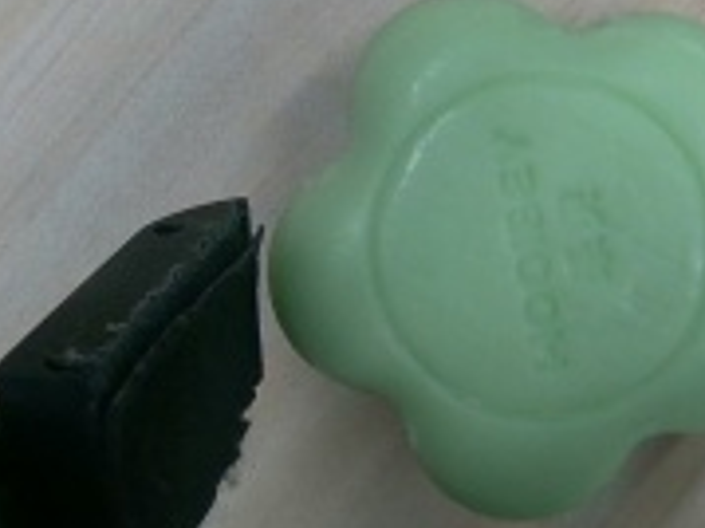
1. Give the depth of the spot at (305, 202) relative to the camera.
10.3 centimetres
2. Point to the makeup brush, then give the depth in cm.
I don't see any makeup brush in this image.
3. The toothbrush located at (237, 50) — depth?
I can't answer that: there isn't a toothbrush in the photo.
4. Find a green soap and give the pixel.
(541, 250)
